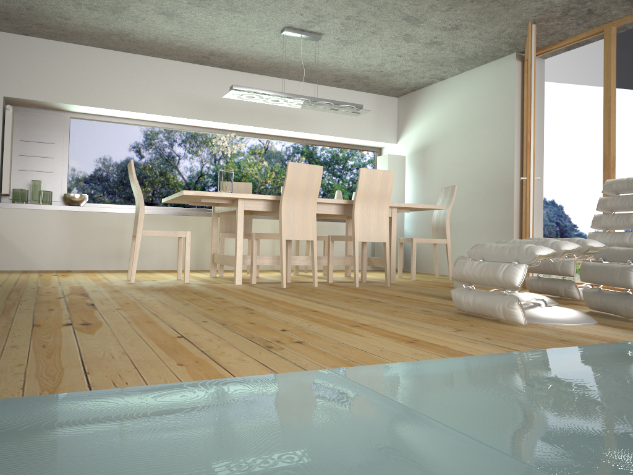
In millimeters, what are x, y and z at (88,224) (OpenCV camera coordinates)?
(-2486, 34, 5964)

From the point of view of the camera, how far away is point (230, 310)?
296cm

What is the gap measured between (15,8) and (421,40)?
12.7ft

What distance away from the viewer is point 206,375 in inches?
60.8

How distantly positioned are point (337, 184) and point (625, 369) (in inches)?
244

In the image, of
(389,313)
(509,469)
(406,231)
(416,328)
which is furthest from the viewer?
(406,231)

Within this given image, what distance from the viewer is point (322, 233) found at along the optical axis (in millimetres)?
7240

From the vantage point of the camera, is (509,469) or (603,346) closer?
(509,469)

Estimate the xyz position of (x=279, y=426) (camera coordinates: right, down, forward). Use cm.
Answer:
(-8, 43, 114)

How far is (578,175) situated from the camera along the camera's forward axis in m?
20.3

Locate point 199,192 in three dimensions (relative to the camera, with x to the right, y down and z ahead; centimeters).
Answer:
(-93, -23, 435)

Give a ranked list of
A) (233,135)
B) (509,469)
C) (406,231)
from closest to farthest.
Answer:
(509,469)
(233,135)
(406,231)

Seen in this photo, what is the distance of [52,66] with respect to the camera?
5839 mm

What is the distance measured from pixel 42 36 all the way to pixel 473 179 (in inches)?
195

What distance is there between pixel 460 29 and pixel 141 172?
3.96m

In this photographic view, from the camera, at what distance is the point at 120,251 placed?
6.11 m

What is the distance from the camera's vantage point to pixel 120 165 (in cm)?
653

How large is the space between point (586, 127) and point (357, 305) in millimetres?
20100

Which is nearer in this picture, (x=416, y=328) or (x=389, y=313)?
(x=416, y=328)

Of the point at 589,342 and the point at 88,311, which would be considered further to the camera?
the point at 88,311

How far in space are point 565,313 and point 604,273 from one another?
17.5 inches

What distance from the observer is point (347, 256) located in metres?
6.01

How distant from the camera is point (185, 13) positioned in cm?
507
